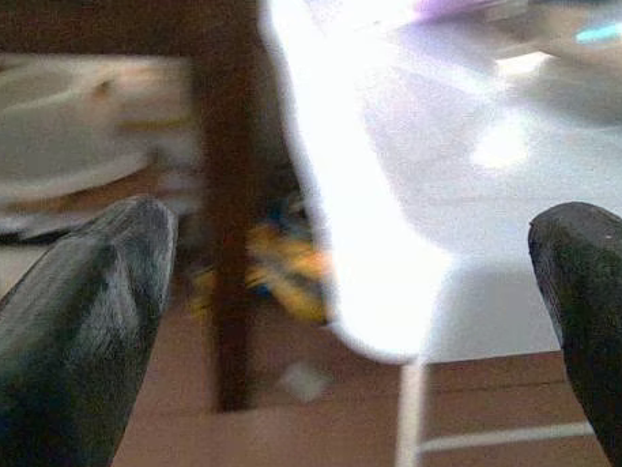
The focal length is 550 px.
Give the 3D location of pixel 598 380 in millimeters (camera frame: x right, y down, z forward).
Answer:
(41, 21, 81)

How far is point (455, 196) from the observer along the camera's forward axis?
0.183 m

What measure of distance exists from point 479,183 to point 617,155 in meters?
0.070

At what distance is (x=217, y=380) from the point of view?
2.945ft

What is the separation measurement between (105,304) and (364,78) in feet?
0.735

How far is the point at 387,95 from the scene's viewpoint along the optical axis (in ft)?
0.832

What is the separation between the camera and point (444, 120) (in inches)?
9.28

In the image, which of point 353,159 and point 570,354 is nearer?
point 570,354

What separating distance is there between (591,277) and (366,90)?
0.193 m

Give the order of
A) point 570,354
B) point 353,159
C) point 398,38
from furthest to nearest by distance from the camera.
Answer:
point 398,38
point 353,159
point 570,354

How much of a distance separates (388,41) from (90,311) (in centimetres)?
28.9

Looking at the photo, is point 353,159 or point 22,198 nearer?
point 353,159

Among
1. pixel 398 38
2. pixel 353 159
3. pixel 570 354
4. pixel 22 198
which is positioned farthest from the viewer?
pixel 22 198

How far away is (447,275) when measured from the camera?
157 mm

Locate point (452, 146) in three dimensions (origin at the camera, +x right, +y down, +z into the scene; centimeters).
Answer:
(5.6, -3.4, 21.5)

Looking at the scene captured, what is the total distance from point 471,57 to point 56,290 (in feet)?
0.933

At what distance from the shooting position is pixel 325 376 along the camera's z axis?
1022mm

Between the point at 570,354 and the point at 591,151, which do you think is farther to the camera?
the point at 591,151

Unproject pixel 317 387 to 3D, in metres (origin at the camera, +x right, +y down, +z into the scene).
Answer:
(0.012, 0.270, 1.002)

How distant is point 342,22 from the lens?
345mm

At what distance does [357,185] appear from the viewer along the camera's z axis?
19.2 cm

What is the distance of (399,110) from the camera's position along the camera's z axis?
0.241 meters

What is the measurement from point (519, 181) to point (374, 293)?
0.070 m
